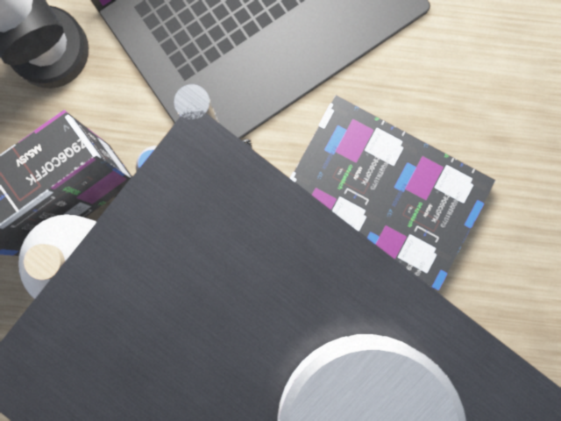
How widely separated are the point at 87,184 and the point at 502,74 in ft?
1.700

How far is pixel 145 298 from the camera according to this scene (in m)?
0.407

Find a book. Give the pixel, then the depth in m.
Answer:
[393, 188], 0.976 m

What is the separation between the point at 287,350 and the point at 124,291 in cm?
8.5

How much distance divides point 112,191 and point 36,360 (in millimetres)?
584

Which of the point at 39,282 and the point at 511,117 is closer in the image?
the point at 39,282

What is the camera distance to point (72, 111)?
3.332ft

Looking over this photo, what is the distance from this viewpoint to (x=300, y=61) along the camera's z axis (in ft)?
3.309

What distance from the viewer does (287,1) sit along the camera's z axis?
1.013 m

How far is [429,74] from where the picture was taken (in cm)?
102.0

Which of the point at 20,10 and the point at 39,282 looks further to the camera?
the point at 20,10

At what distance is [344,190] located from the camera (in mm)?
976

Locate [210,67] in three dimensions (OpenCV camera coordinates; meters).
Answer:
(-0.085, -0.173, 1.008)

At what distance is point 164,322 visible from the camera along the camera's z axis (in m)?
0.407

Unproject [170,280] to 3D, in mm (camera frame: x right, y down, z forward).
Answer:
(-54, 34, 408)

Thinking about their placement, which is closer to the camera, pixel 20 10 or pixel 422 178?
pixel 20 10

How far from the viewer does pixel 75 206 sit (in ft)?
3.023

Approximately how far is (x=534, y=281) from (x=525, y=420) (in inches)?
24.64
